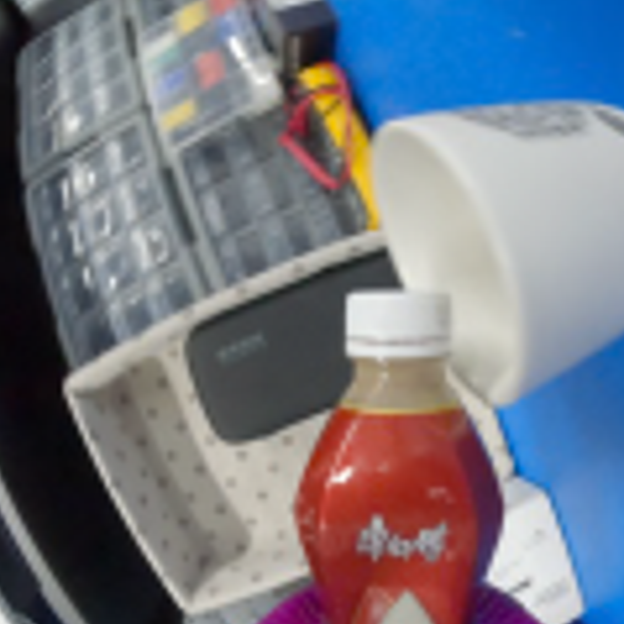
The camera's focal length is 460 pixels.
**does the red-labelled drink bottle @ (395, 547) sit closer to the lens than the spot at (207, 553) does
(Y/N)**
Y.

